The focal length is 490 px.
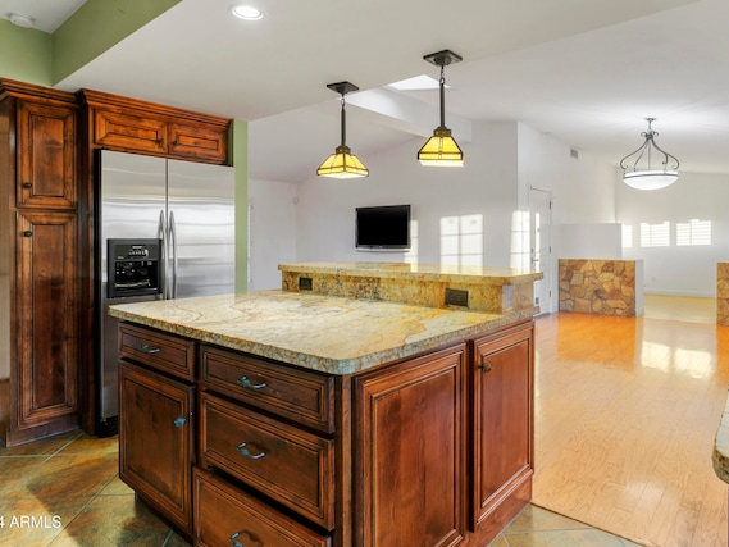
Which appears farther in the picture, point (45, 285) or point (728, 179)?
point (728, 179)

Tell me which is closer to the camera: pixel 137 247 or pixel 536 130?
pixel 137 247

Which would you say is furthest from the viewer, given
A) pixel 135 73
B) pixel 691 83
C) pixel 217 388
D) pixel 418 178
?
pixel 418 178

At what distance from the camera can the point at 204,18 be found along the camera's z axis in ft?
6.83

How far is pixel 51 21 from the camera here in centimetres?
284

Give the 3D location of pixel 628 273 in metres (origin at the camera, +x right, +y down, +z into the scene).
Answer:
(3.98, 0.00, 7.25)

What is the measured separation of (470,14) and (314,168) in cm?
676

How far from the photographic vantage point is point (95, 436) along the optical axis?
307cm

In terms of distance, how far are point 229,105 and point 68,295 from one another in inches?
63.4

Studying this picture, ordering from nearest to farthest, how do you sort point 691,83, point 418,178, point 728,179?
point 691,83
point 418,178
point 728,179

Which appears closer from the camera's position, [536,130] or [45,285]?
[45,285]

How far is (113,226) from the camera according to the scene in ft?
10.1

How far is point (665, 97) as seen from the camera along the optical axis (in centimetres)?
454

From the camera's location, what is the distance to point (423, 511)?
1553mm

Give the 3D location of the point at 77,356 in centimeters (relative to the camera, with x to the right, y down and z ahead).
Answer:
(-183, 53, 318)

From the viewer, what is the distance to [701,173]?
9.39 m

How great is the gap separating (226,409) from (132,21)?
5.88 feet

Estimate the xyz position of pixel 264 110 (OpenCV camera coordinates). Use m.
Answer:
(-0.71, -1.17, 3.53)

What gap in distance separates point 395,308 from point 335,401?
86 cm

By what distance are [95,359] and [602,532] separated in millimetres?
2938

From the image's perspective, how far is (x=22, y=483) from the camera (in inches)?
98.2

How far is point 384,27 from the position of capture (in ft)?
7.07

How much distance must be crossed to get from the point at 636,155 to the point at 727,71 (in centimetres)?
519
